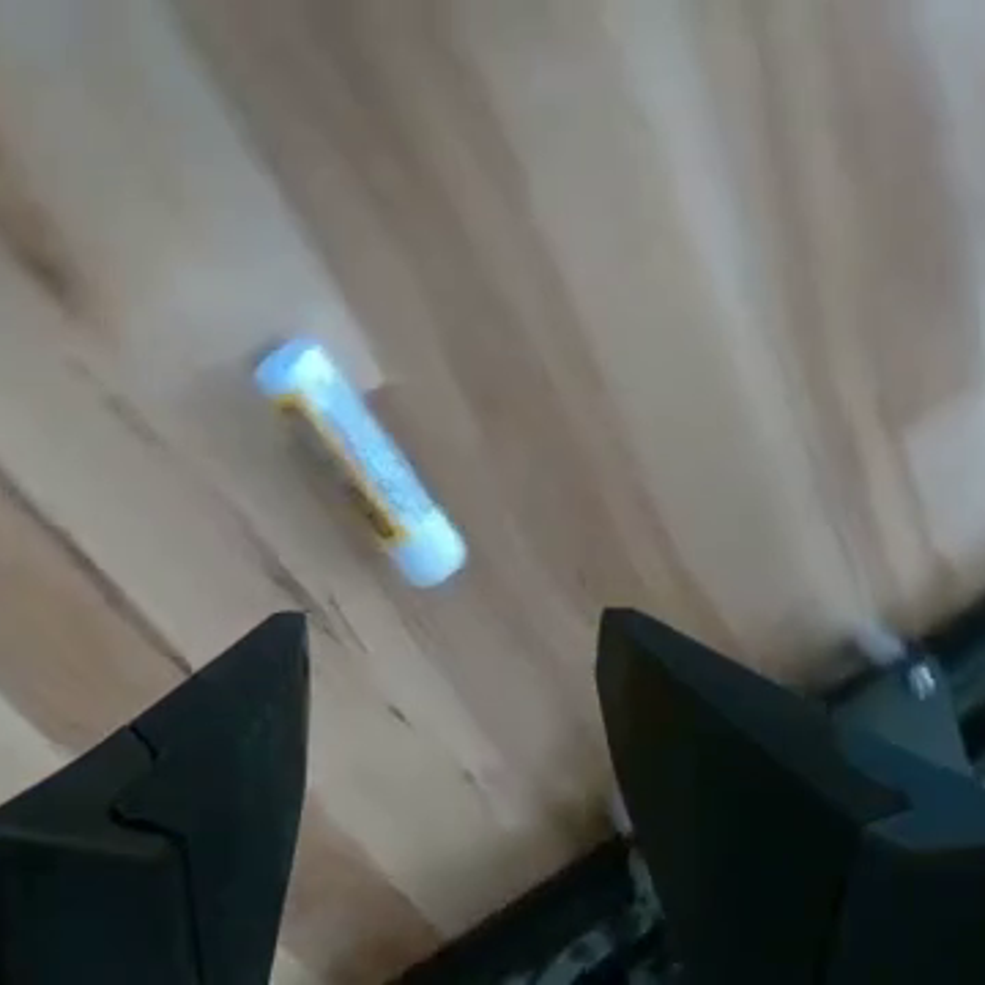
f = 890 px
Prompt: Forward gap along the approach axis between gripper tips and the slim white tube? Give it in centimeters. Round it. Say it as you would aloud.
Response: eleven centimetres

